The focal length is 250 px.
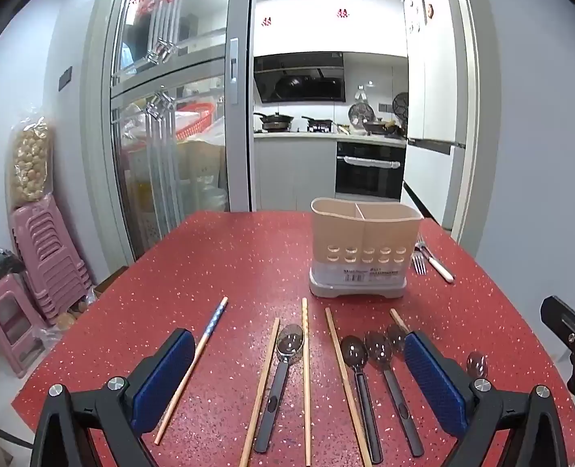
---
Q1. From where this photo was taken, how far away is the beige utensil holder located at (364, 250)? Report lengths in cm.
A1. 33

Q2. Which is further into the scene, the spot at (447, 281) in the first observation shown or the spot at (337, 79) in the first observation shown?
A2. spot at (337, 79) in the first observation shown

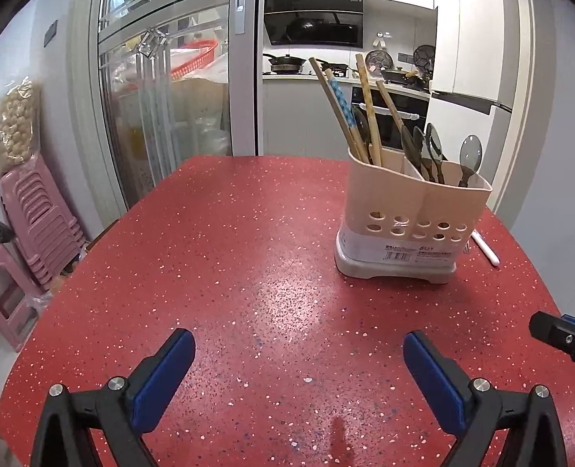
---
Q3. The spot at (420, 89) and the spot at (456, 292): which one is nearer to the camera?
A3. spot at (456, 292)

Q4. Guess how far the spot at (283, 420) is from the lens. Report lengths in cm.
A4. 14

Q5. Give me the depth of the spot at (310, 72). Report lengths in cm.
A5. 156

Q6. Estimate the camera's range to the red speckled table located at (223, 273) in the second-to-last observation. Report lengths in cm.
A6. 44

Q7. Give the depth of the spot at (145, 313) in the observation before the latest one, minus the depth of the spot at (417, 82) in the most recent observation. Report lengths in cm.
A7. -102

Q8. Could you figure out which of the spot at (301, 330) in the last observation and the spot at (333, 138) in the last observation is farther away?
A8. spot at (333, 138) in the last observation

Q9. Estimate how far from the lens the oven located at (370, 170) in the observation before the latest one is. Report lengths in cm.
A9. 196

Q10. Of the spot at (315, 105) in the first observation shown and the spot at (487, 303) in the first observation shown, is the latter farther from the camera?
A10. No

